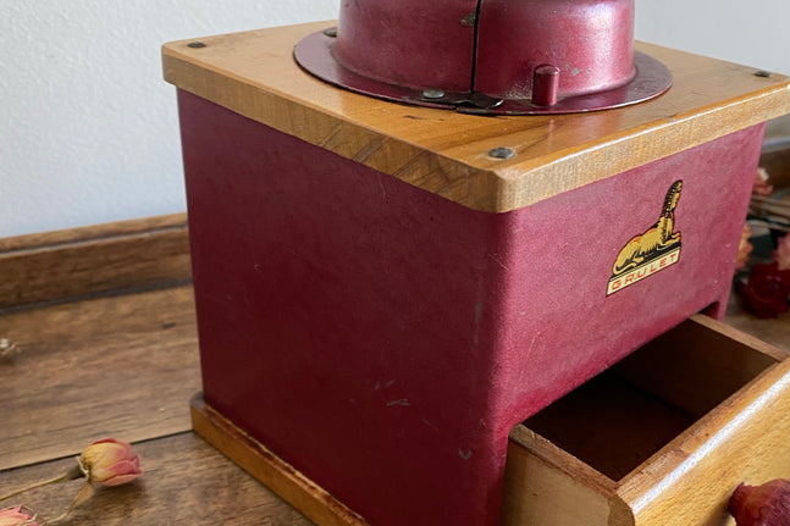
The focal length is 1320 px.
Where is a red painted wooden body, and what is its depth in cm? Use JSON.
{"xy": [429, 313], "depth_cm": 35.3}
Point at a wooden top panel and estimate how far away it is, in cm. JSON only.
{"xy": [470, 138], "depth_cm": 34.1}
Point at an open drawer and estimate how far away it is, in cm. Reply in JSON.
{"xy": [657, 465], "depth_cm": 34.7}
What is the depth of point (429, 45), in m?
0.367
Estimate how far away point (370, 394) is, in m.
0.380
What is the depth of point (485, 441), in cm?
35.5
